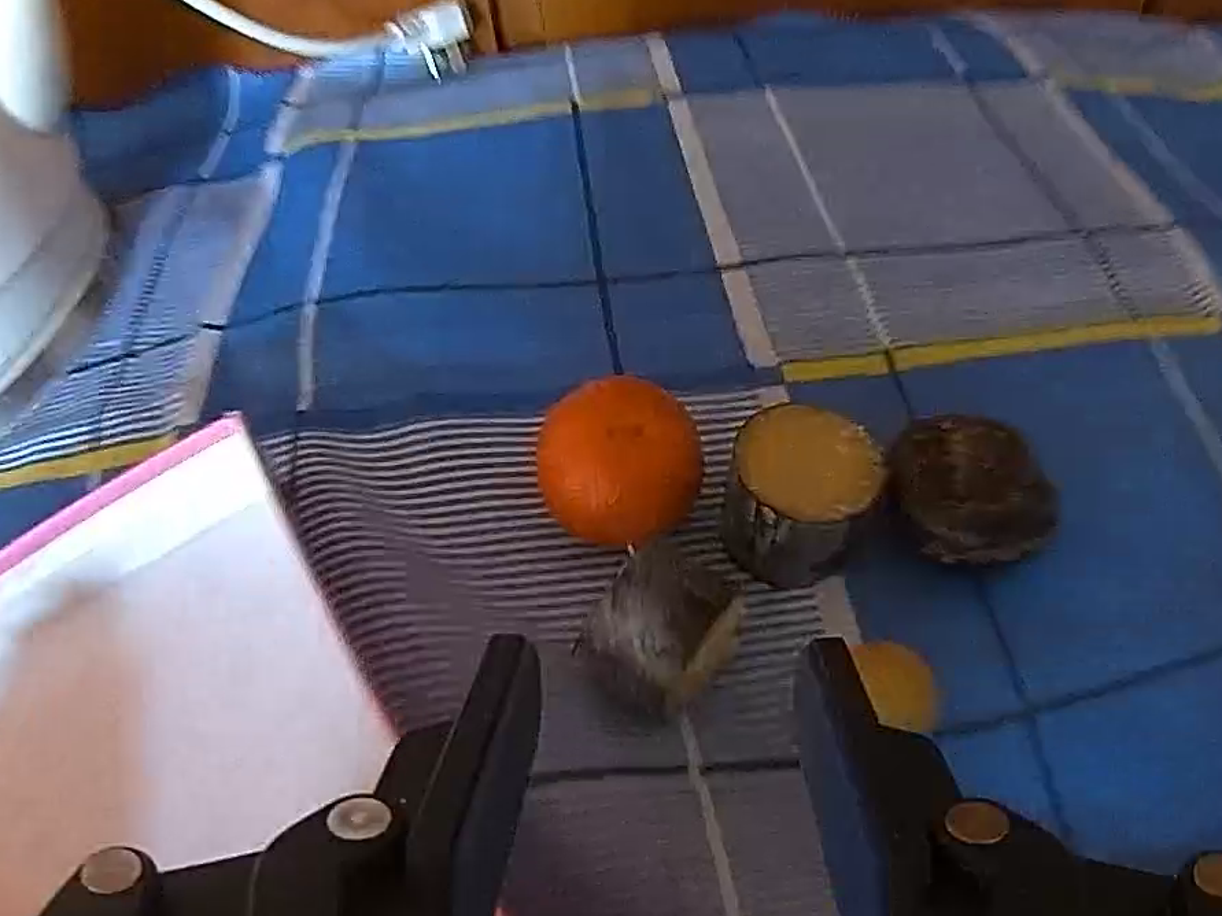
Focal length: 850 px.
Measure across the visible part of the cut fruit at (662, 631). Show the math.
Real size ≈ 3.4 cm
Opposite edges: (613, 701), (707, 568)
Size in the image = √((707 − 613)² + (701 − 568)²) = 163 px
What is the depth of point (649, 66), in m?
0.345
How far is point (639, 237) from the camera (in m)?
0.273
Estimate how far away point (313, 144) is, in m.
0.317
